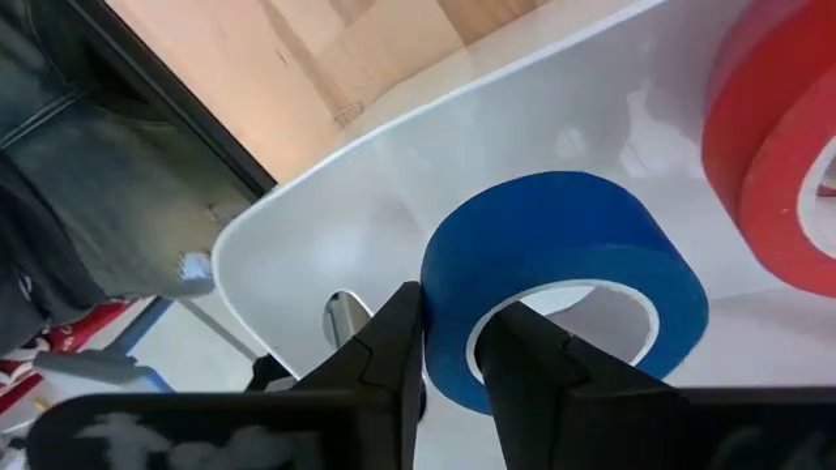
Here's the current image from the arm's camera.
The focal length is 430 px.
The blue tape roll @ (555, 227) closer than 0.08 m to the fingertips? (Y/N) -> Y
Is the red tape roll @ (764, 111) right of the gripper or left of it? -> Right
